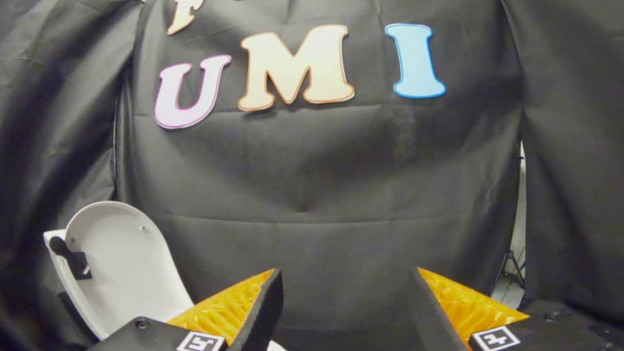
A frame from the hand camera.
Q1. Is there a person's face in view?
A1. No, no face can be seen in the photo.

Q2. distance camera the black cloth wall seen at (342,191)
Report lengths in centimeters.
A2. 79.3

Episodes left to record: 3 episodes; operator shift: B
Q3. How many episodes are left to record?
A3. 3 episodes

Q4. Where along the depth axis is pixel (444,259), counting from the camera? Report lengths in centimeters.
A4. 78.0

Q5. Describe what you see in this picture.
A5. Two yellow-orange gripper fingers with black mounts reach in front of a black cloth with colourful letters on it, and a smooth white curved object sits at the left.

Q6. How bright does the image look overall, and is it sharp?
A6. The scene is fairly evenly lit, but the image looks a little soft and hazy.

